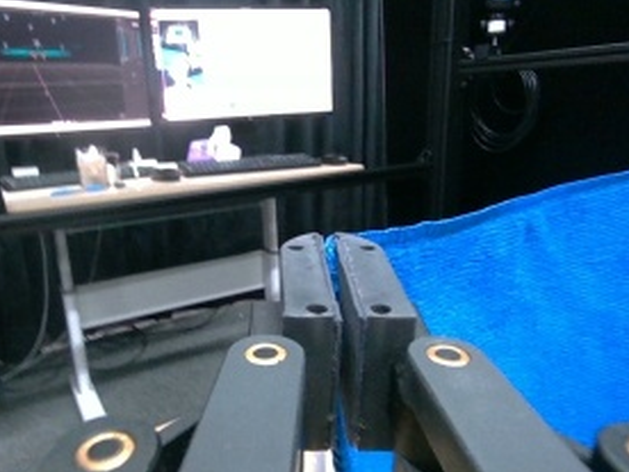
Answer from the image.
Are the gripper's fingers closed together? Yes, they're nearly touching
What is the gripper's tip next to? The blue cloth
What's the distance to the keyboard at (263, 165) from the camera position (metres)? 1.51 m
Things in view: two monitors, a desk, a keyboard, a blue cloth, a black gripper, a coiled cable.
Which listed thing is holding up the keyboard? Desk
